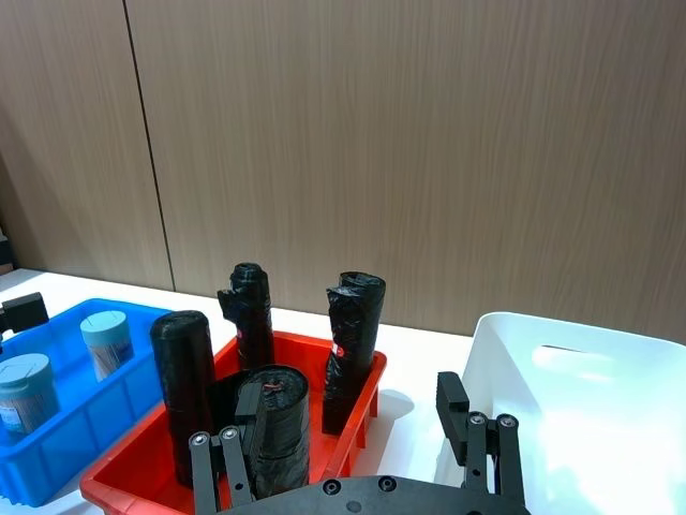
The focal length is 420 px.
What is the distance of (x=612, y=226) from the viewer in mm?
508

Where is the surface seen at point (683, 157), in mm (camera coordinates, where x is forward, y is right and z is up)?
(461, 378, 111)

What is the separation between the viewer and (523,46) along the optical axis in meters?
0.47

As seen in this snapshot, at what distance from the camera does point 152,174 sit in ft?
2.24

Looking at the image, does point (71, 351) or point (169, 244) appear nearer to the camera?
point (71, 351)

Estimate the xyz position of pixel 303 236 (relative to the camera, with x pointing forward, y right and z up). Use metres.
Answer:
(0.641, -0.056, 0.032)

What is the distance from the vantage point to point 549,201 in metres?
0.52

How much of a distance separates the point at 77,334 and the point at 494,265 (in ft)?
1.85

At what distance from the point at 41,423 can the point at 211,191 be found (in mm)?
377

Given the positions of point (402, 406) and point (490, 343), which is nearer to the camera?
point (490, 343)

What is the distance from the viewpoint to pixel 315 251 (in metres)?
0.65

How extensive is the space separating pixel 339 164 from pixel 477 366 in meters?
0.32

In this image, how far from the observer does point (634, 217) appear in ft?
1.63

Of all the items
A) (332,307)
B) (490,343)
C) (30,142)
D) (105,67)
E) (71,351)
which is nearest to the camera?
(332,307)

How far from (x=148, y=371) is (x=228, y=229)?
0.906 feet

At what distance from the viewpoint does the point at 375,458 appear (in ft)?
1.36

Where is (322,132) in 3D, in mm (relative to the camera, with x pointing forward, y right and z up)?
(576, -26, 171)

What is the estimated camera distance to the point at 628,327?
54.4 centimetres

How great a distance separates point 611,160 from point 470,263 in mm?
205

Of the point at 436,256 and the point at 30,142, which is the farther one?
the point at 30,142

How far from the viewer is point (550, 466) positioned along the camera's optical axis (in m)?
0.40

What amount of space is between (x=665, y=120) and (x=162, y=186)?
686 millimetres

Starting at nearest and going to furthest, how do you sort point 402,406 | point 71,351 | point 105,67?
point 402,406
point 71,351
point 105,67
